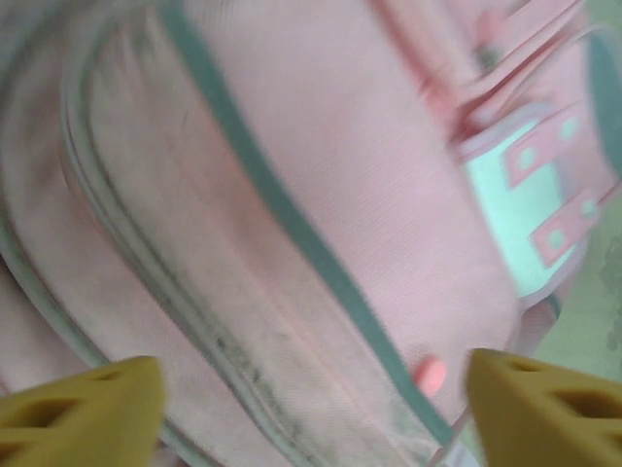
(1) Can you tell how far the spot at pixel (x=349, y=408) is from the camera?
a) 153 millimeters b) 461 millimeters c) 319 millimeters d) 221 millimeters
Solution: a
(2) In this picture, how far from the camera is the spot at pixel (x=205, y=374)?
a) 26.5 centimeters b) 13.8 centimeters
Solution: b
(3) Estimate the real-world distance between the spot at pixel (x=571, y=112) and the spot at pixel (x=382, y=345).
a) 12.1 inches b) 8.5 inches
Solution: b
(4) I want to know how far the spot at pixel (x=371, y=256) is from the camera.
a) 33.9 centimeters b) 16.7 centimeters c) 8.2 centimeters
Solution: b
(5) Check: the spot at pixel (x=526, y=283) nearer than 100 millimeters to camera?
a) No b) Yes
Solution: a
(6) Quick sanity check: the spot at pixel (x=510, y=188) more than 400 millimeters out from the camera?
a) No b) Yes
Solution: a
